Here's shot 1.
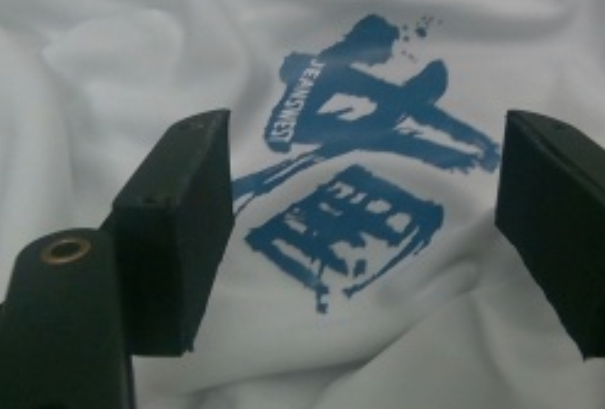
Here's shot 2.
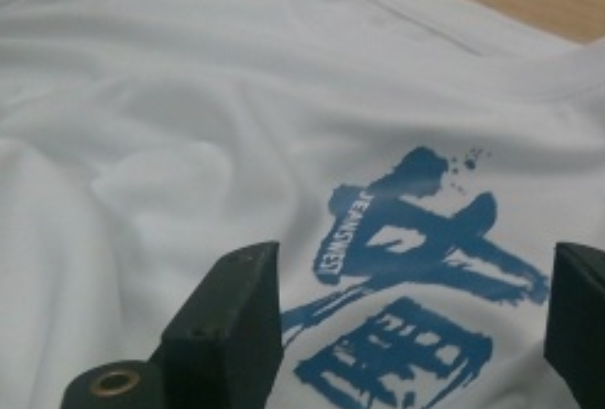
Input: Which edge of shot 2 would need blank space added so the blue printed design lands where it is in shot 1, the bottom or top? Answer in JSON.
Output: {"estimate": "bottom"}
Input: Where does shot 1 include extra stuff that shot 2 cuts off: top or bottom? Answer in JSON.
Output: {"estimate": "bottom"}
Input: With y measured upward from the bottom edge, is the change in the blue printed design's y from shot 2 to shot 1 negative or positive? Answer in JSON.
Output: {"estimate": "positive"}
